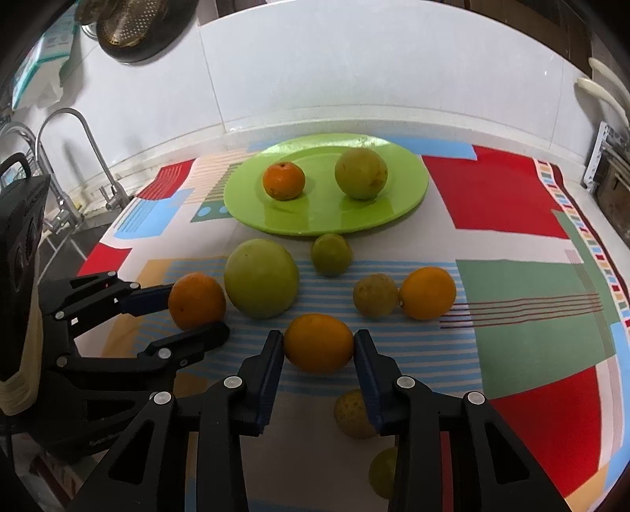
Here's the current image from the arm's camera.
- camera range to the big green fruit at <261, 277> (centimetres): 13.4
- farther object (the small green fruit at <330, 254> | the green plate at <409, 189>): green plate
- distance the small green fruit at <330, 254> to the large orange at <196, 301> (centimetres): 9.1
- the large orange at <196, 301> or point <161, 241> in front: large orange at <196, 301>
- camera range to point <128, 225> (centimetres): 26.6
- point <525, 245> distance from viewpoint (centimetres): 17.1
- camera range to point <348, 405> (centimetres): 9.9
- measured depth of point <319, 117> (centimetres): 30.8
